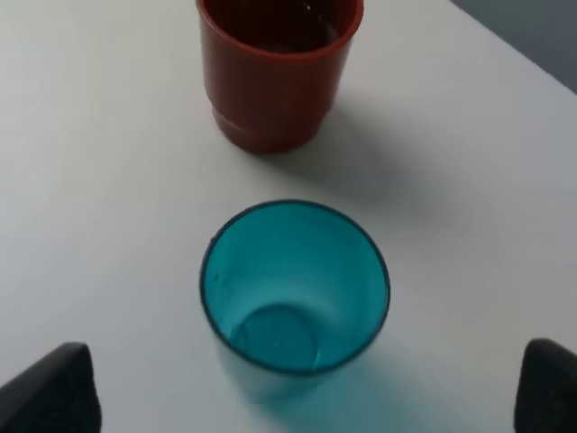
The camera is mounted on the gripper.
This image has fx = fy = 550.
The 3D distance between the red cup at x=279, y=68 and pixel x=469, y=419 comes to twenty centimetres.
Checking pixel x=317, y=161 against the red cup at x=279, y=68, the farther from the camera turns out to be pixel x=317, y=161.
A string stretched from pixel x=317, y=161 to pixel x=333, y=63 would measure eight centimetres.
